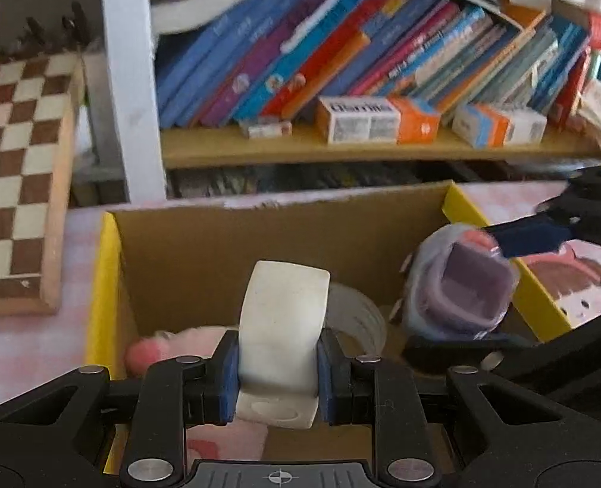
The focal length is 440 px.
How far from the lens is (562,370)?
0.118m

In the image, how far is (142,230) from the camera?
261 mm

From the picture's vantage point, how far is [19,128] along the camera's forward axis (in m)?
0.345

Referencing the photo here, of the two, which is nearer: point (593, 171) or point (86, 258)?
point (593, 171)

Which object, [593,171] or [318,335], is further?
[593,171]

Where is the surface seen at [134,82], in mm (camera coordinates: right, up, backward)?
(-156, 152, -379)

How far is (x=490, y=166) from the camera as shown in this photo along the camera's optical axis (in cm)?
70.9

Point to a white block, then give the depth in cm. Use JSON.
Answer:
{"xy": [281, 332], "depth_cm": 13.9}

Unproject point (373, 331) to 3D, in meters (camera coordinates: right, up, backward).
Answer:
(0.049, -0.059, -0.291)

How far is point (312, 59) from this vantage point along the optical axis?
49.0cm

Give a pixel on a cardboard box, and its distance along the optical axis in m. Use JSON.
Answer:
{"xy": [174, 250], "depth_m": 0.275}

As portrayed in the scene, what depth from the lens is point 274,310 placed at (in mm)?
146

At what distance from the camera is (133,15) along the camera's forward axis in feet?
1.106

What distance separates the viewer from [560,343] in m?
0.121

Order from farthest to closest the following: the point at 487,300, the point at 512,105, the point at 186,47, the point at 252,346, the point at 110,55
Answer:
the point at 512,105
the point at 186,47
the point at 110,55
the point at 487,300
the point at 252,346

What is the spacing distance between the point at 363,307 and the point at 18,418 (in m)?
0.254

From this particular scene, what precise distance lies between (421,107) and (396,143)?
0.062 metres

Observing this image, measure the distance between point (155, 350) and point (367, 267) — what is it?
165 mm

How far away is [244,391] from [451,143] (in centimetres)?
49.2
